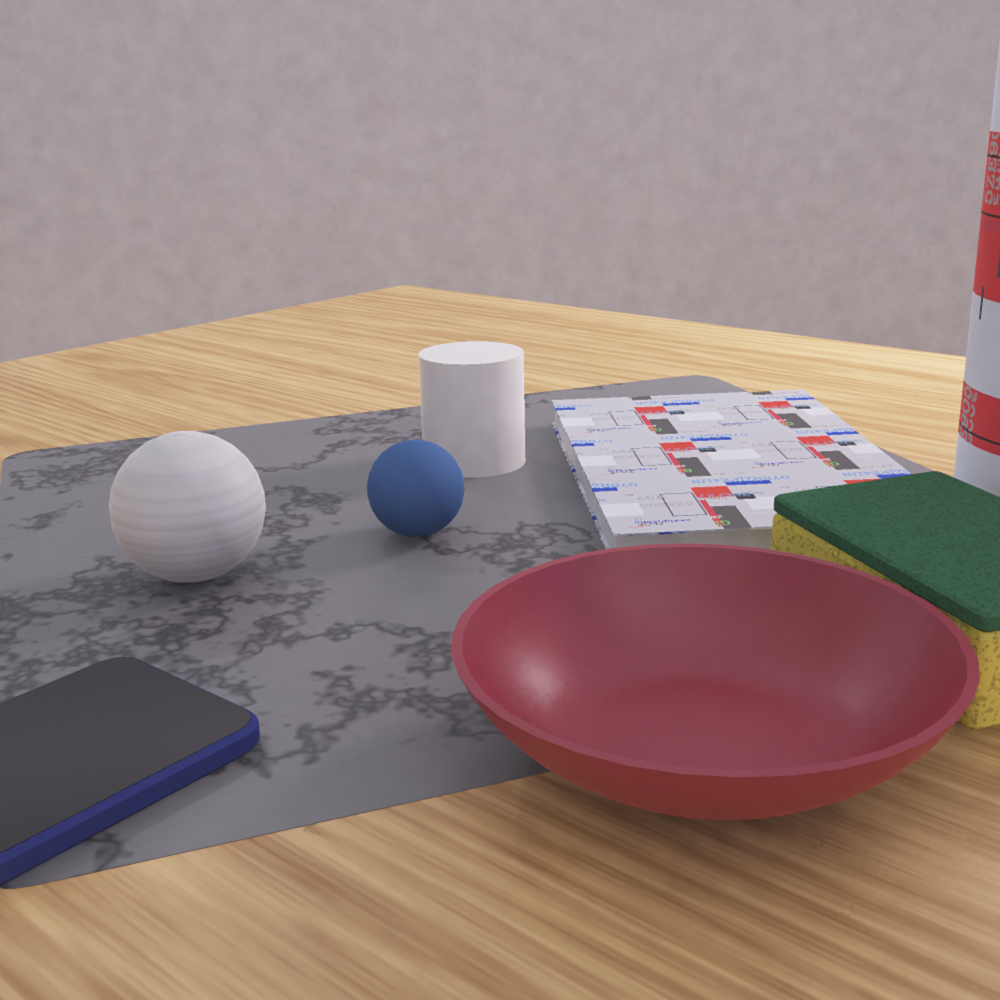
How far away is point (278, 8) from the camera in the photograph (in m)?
3.116

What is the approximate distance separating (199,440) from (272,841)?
0.601ft

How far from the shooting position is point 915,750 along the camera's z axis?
27.4 centimetres

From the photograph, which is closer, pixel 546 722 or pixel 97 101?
pixel 546 722

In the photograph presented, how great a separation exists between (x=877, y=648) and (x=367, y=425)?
14.50 inches

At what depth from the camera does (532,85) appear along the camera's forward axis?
3.302 m

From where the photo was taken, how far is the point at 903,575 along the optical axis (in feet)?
1.178

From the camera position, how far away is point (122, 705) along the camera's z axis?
0.351 m

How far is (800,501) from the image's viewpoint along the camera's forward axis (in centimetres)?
41.7

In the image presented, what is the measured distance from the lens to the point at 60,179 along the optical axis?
314.6cm

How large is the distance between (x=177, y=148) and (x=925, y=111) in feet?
7.025

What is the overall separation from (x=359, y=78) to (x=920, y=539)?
10.135 feet

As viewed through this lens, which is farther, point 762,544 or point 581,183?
point 581,183

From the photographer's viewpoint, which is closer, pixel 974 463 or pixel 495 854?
pixel 495 854

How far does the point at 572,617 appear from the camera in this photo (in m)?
0.375

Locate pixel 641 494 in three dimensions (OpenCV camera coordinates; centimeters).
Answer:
(5.9, -0.2, 49.9)

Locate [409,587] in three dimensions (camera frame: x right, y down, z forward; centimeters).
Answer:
(-3.4, 3.2, 44.8)
